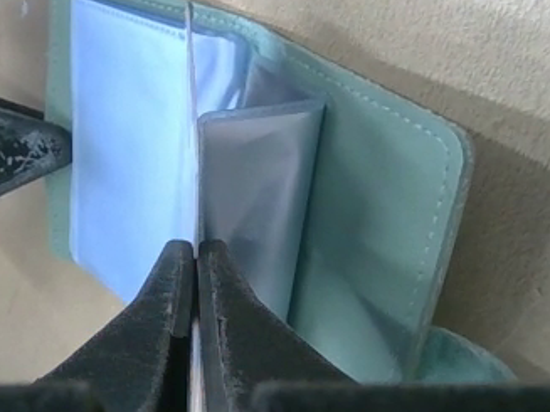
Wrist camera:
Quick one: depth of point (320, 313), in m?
Estimated at 0.177 m.
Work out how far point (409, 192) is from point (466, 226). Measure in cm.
Around 1.4 cm.
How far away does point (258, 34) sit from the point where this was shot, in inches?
Looks like 7.0 in.
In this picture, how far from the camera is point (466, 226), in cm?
Approximately 15.2 cm.
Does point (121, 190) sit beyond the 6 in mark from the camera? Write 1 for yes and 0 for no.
1
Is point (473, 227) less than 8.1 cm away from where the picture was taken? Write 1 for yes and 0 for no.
0
